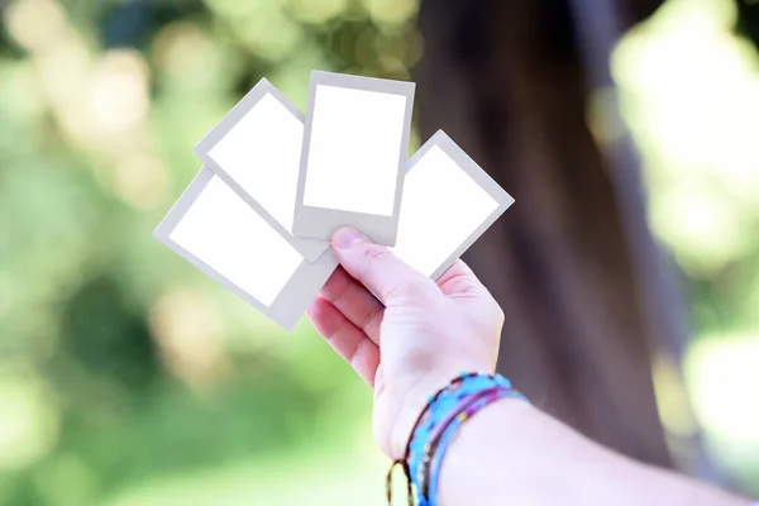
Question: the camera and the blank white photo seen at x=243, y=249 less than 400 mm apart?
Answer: nope

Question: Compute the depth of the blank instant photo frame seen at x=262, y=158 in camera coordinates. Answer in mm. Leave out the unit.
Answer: 622

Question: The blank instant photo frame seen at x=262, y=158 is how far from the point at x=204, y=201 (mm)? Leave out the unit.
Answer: 36

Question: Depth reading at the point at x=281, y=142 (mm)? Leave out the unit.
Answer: 624

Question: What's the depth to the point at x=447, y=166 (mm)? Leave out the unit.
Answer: 640

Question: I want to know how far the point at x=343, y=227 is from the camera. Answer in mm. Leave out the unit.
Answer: 617

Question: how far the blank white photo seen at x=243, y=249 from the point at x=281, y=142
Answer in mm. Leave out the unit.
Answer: 57

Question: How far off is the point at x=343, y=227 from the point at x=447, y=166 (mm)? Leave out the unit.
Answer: 65

